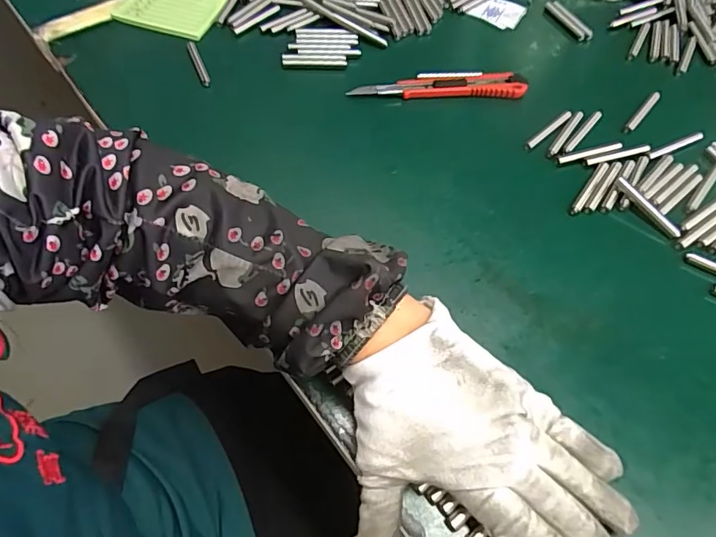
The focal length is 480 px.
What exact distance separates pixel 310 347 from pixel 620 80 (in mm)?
402

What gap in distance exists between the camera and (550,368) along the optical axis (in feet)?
0.992

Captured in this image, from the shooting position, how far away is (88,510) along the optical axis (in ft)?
0.876

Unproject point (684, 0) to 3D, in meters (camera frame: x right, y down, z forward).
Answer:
(0.345, -0.284, 0.512)

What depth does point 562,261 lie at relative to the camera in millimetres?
341

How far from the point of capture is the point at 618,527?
0.245m

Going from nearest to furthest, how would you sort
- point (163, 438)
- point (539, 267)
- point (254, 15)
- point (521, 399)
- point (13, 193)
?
point (13, 193)
point (521, 399)
point (539, 267)
point (163, 438)
point (254, 15)

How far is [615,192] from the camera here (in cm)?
36.9

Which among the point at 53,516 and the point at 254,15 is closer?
the point at 53,516

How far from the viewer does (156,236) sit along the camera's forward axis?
23.8 centimetres

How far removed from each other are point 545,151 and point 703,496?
0.857 feet

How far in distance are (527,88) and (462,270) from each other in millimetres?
204

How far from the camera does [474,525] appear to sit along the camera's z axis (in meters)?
0.250

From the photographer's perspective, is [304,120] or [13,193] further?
[304,120]

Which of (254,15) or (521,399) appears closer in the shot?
(521,399)

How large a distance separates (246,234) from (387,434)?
12.4 cm

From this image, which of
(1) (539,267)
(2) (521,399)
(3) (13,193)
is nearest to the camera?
(3) (13,193)

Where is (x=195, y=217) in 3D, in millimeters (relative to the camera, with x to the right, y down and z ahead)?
(-83, -26, 245)

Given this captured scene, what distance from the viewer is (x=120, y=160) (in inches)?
9.58

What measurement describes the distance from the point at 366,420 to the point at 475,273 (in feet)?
0.450

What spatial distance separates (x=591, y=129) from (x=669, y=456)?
263mm

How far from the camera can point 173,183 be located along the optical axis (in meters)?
0.246

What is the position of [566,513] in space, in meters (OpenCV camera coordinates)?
(0.103, 0.121, 0.238)
